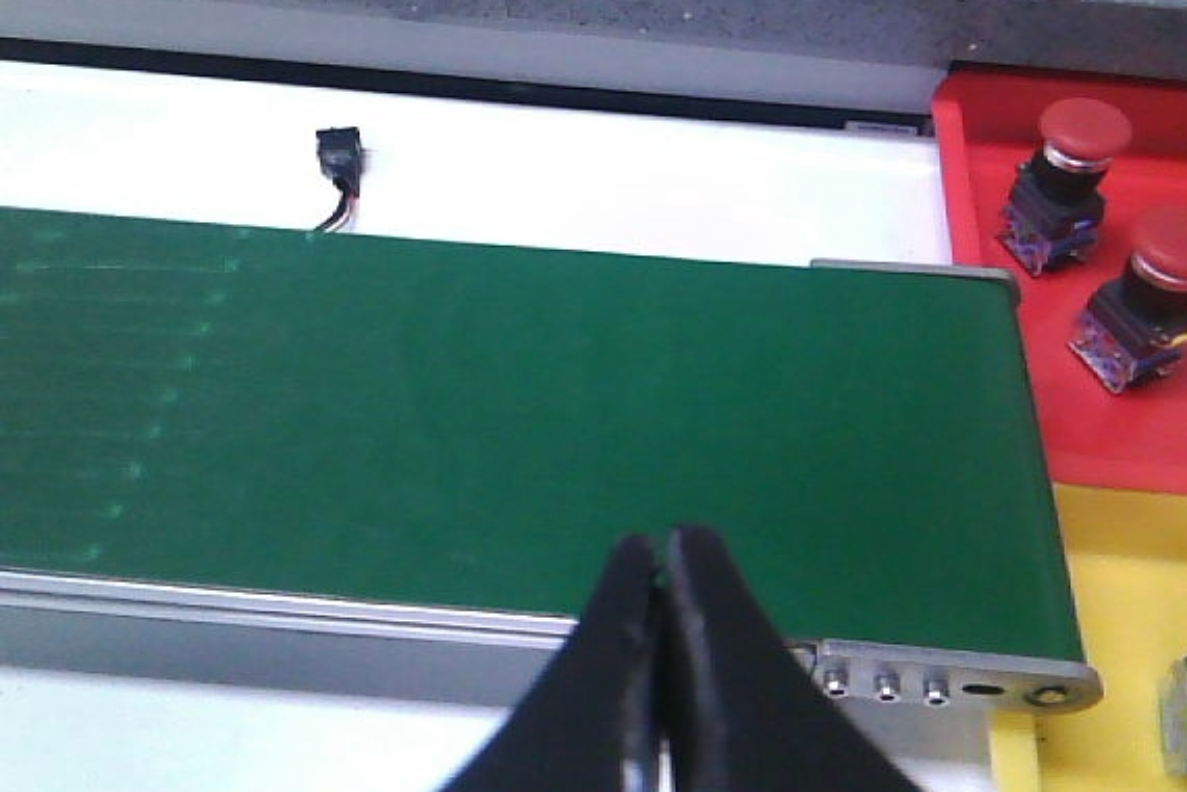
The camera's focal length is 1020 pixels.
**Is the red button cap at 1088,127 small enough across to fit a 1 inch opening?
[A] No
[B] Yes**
A

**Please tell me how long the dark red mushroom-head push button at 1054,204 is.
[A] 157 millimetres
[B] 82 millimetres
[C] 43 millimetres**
B

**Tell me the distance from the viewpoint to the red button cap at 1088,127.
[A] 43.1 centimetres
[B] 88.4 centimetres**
A

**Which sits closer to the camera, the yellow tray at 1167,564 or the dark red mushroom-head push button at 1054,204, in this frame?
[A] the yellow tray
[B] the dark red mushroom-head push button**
A

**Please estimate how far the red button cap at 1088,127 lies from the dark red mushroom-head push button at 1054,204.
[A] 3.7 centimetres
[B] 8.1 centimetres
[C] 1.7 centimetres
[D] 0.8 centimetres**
A

